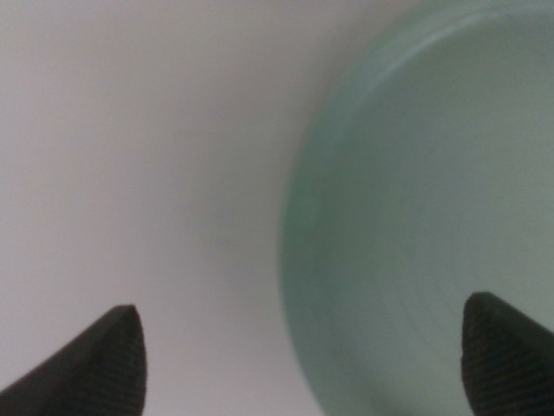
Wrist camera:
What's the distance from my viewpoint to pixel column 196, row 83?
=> Its depth is about 18.2 centimeters.
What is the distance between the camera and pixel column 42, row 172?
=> Roughly 18.4 centimeters from the viewpoint.
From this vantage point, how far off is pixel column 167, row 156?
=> Roughly 18.4 centimeters.
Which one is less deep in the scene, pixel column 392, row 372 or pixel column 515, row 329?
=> That would be pixel column 515, row 329.
